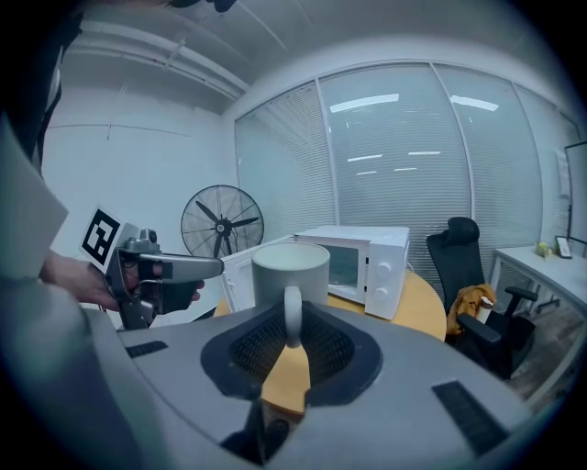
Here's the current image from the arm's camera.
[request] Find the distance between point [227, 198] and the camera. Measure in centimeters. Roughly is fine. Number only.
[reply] 122
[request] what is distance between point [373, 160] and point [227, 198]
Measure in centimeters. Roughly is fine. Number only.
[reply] 128
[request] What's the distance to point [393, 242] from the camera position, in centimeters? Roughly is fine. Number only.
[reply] 34
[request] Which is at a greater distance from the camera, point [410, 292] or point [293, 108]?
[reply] point [293, 108]
